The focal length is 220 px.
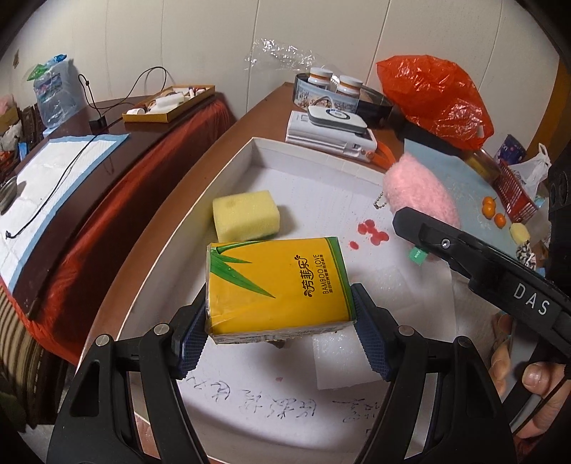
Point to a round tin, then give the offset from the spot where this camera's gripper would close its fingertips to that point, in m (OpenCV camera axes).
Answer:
[331, 93], offset (0.102, -0.328, 0.256)

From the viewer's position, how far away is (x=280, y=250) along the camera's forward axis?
111 mm

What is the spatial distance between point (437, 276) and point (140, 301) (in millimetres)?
302

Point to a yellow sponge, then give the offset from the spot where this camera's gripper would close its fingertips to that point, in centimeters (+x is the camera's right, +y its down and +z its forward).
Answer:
(246, 215), offset (-3.2, -5.1, 6.2)

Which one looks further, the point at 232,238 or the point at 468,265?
the point at 232,238

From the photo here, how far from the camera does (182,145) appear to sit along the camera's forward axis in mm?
505

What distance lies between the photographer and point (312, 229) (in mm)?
231

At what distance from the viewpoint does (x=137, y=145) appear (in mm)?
420

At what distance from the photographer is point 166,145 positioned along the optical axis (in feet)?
1.515

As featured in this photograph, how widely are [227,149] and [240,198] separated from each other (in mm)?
140

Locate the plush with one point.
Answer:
[421, 192]

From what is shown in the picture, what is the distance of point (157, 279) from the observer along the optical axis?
14.5cm

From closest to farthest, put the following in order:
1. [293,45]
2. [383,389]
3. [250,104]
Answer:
[383,389] → [293,45] → [250,104]

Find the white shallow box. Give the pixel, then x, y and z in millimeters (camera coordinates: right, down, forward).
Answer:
(314,153), at (40, -100, 261)

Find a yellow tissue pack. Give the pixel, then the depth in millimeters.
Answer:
[278, 285], 99 millimeters

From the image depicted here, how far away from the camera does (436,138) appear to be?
1.290ft

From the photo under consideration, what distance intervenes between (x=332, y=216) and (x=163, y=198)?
42.0 centimetres

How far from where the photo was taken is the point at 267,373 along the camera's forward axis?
0.141 meters

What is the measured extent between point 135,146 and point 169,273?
1.463ft

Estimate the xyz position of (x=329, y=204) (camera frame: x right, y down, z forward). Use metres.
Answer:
(0.056, -0.035, 0.260)

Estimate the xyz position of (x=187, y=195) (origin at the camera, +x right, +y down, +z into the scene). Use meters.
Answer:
(-0.111, -0.043, 0.235)

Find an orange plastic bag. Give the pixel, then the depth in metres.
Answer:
(435, 96), 0.334 metres

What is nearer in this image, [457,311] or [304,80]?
[457,311]
